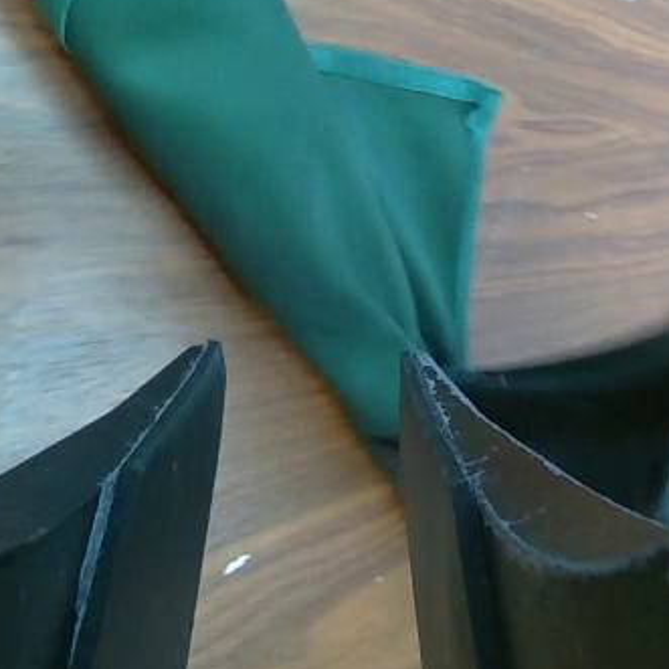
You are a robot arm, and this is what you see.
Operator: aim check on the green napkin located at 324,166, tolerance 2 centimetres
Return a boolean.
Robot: False
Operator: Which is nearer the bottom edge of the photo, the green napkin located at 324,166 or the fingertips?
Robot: The fingertips.
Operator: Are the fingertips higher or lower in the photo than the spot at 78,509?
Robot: Higher.
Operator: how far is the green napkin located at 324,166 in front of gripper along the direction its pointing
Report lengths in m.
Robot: 0.087 metres.
